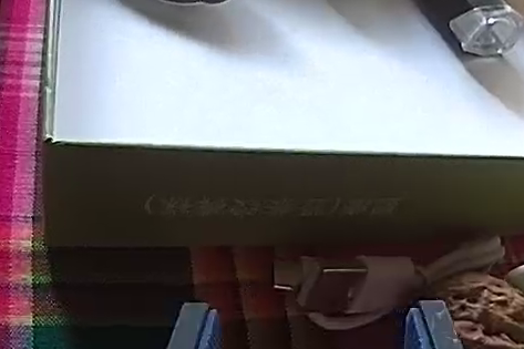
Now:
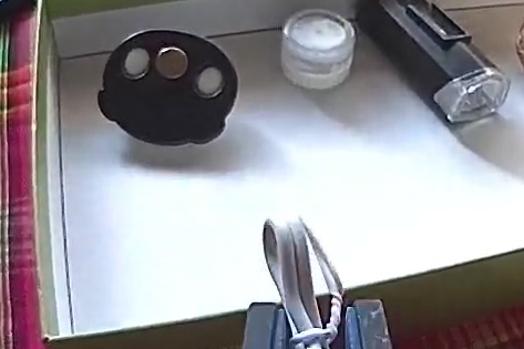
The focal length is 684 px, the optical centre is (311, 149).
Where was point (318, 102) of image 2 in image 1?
[332, 3]
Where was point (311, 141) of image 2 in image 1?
[321, 36]
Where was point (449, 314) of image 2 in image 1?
[458, 218]
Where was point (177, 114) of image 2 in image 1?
out of view
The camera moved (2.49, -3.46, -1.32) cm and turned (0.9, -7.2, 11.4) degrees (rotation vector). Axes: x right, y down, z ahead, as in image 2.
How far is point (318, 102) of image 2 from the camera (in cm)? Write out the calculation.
In image 1: (332, 3)
Lens distortion: small
With the camera's turn undone = (332, 3) rotated by (-0.9, 7.2, -11.4) degrees = (389, 3)
Disparity in y = 3 − 102 = -99 px
Pixels from centre = 3 − 149 = -146 px
Depth = (focal length × move down − pixels from centre × move ahead) ÷ disparity = (684 × (-3.46) − (-146) × (-1.32)) ÷ (-99) = (-2366.64 − 192.72) ÷ (-99) = -2559.36 ÷ (-99) = 25.9 cm
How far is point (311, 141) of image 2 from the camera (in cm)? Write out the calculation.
In image 1: (321, 36)
Lens distortion: small
With the camera's turn undone = (321, 36) rotated by (-0.9, 7.2, -11.4) degrees = (385, 38)
Disparity in y = 38 − 141 = -103 px
Pixels from centre = 38 − 149 = -111 px
Depth = (focal length × move down − pixels from centre × move ahead) ÷ disparity = (684 × (-3.46) − (-111) × (-1.32)) ÷ (-103) = (-2366.64 − 146.52) ÷ (-103) = -2513.16 ÷ (-103) = 24.4 cm
